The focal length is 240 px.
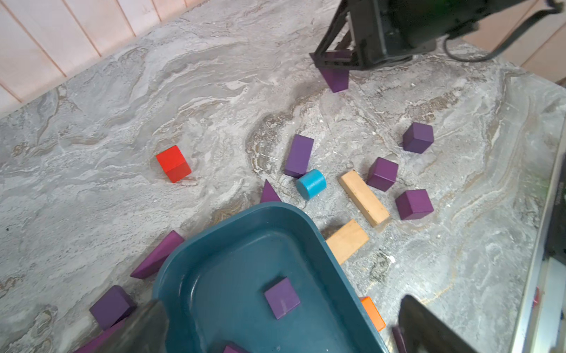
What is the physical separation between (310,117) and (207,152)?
0.552 ft

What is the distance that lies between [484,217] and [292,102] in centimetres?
31.9

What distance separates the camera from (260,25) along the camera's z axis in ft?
1.56

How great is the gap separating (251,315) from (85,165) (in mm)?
291

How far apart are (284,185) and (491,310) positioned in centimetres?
28.0

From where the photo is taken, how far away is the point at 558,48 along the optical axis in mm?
459

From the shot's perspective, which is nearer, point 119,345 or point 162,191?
point 119,345

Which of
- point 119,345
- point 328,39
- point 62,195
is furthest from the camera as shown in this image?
point 62,195

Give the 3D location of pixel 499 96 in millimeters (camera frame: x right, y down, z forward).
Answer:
(397, -138, 432)

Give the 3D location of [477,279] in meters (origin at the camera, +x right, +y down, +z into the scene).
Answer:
(0.237, 0.118, 0.289)

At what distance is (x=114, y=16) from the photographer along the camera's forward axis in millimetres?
424

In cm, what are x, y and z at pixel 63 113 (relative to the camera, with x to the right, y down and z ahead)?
(-33.3, -9.1, 35.7)

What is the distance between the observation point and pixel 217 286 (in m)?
0.27

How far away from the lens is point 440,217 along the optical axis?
0.32 metres

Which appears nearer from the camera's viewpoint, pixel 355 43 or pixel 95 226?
pixel 355 43

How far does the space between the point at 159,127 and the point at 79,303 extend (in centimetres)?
22.3

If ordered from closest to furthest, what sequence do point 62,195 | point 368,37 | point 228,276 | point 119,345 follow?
point 119,345 < point 368,37 < point 228,276 < point 62,195

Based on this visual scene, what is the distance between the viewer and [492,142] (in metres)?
0.38

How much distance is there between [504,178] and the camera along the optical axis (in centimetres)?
35.5

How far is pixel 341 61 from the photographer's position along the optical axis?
25.5 cm

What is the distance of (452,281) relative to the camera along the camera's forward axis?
28.7 centimetres

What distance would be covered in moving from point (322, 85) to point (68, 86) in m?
0.42

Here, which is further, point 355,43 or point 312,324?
point 312,324
